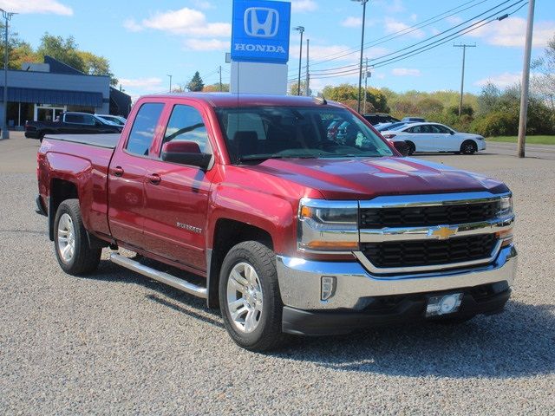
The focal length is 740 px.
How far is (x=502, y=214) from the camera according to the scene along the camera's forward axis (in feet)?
18.1

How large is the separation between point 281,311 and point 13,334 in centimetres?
215

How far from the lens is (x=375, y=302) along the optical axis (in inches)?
195

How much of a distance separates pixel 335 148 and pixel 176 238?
1.54 m

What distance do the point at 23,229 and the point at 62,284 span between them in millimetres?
3788

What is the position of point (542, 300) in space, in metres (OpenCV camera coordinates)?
(2.49, 0.87, 6.98)

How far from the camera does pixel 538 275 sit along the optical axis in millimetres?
8055

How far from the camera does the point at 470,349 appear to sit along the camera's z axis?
552 centimetres

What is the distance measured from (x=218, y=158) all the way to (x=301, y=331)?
1.61 m

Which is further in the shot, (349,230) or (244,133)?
(244,133)

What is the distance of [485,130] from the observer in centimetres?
6850

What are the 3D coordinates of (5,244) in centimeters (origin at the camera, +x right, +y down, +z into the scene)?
(-347, 47, 951)

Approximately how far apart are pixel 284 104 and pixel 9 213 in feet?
25.0

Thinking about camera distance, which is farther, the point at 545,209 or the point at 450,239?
the point at 545,209

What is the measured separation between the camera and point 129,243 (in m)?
6.95

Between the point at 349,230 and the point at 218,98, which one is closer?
the point at 349,230

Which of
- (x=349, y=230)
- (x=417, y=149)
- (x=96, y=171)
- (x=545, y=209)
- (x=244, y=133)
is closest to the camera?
(x=349, y=230)

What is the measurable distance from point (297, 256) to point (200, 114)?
189cm

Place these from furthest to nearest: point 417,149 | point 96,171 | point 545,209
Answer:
1. point 417,149
2. point 545,209
3. point 96,171

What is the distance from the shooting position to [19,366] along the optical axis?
16.4 feet

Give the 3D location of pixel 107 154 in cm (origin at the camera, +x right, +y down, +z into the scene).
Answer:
(-165, -52, 725)

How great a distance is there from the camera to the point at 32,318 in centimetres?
617

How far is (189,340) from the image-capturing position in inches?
222
